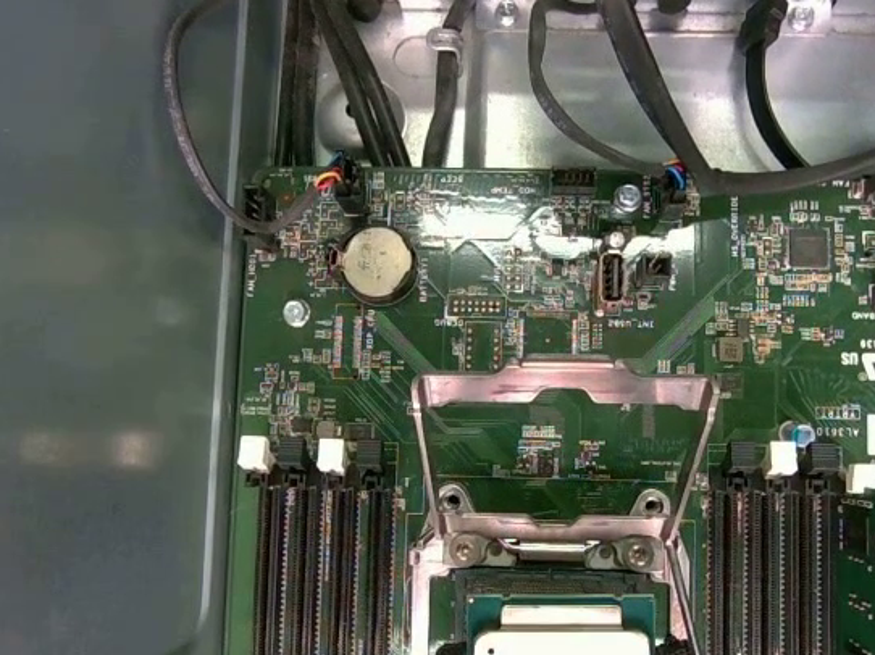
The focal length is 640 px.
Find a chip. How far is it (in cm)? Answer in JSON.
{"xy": [809, 242], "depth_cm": 18.2}
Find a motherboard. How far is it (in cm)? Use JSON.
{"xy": [780, 383], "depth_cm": 17.9}
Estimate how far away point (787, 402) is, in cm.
17.9
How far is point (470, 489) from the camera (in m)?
0.179
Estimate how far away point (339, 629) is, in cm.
17.5
